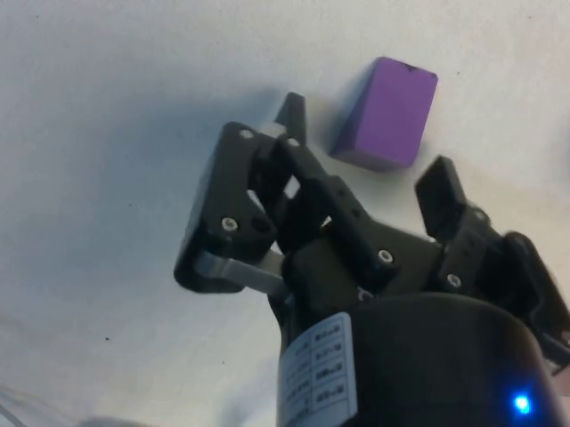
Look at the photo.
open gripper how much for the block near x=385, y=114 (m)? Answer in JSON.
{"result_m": 0.033}
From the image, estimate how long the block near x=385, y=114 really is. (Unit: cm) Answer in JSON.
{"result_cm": 5.4}
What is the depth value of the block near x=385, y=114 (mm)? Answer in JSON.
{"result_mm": 236}
